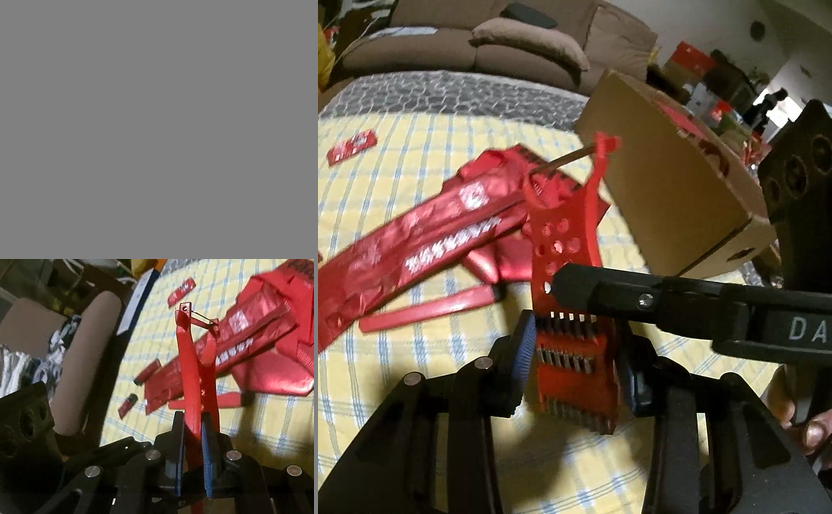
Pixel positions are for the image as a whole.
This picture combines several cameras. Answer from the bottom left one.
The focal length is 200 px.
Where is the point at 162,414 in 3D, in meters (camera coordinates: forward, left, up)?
(0.285, -0.008, -0.041)

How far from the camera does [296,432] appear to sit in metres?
0.14

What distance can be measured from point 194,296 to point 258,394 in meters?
0.23

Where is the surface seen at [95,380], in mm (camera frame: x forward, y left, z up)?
(841, 274, 23)

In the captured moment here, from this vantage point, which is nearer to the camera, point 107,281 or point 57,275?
point 107,281

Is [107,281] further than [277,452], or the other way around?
[107,281]

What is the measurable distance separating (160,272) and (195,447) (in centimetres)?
111.6

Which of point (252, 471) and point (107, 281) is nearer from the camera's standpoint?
point (252, 471)

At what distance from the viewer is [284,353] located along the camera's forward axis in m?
0.16

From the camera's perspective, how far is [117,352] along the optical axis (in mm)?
908

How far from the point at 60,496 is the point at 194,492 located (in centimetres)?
6.7

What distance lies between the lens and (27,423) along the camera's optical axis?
4.39 inches

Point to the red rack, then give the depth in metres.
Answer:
[196,377], 0.111 metres

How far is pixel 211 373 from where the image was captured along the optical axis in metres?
0.14

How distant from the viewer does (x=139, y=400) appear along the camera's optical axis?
13.52 inches

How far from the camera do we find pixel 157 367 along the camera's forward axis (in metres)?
0.33

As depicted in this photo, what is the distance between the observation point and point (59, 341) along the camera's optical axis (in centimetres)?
99.5
